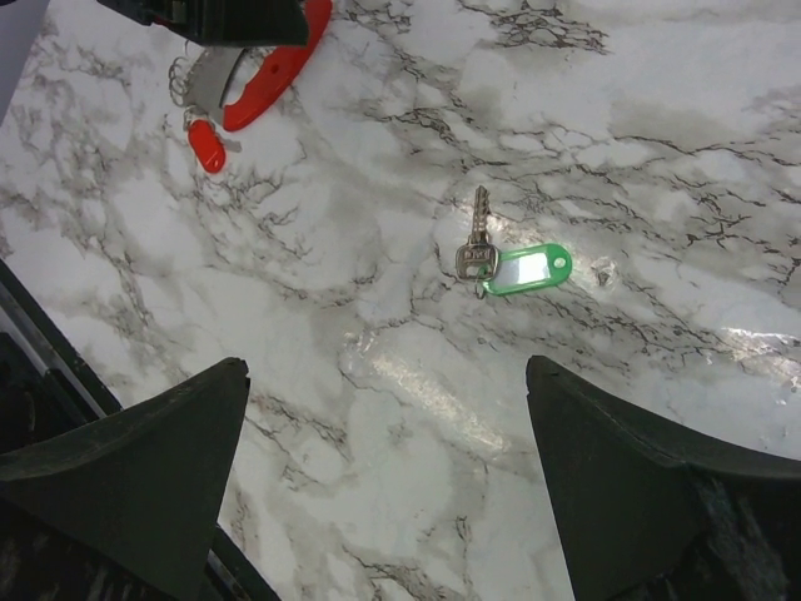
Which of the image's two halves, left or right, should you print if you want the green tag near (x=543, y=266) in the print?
Right
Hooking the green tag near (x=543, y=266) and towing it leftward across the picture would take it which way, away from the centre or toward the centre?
Toward the centre
